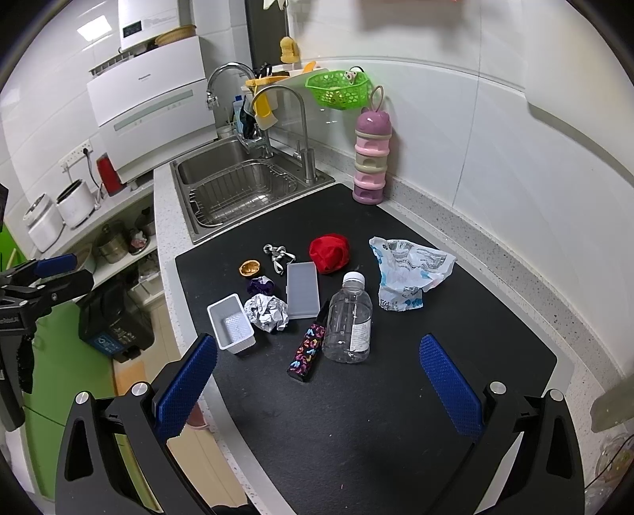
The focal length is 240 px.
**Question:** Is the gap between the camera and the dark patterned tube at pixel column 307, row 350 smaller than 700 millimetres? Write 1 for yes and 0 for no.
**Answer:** 1

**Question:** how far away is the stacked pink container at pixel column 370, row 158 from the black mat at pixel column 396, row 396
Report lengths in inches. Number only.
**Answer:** 17

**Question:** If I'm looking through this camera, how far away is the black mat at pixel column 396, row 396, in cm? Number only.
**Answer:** 27

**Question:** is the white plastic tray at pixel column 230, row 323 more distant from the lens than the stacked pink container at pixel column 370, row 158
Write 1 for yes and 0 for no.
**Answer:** 0

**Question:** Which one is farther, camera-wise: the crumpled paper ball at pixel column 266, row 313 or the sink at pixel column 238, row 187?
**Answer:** sink

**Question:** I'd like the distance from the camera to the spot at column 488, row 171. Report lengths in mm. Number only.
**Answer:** 318

